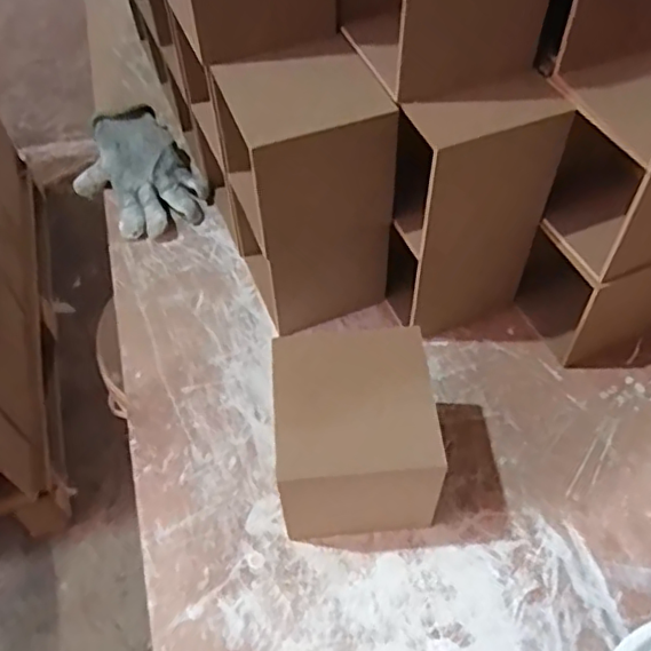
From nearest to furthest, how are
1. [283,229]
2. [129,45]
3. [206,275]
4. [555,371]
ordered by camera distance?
[283,229]
[555,371]
[206,275]
[129,45]

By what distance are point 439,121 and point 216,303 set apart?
0.287m

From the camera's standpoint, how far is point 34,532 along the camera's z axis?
1.186m

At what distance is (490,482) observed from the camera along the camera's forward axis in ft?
1.731

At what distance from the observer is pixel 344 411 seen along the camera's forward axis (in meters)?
0.436

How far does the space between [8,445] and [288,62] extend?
0.893m

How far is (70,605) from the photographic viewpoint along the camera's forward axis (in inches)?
45.82

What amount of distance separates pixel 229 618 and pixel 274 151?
0.327 metres

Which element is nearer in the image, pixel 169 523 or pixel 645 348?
pixel 169 523

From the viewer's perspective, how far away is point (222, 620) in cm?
47.0

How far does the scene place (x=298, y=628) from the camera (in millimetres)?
466

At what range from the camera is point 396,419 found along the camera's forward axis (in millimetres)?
433

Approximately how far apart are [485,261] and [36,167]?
1.510 meters

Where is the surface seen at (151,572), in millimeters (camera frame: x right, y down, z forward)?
(-127, 181, 489)

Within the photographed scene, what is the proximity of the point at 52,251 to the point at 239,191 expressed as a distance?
1172 mm

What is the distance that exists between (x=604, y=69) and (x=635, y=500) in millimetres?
321

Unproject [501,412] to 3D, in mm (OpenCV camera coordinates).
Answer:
(149, 73, 562)

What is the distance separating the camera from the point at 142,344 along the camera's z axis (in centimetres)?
60.8

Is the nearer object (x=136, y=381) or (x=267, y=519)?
(x=267, y=519)

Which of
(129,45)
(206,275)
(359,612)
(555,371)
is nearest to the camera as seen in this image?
(359,612)

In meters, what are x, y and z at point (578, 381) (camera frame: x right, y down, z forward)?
(0.220, 0.049, 0.578)

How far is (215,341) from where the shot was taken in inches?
24.24

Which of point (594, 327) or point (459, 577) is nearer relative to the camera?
point (459, 577)
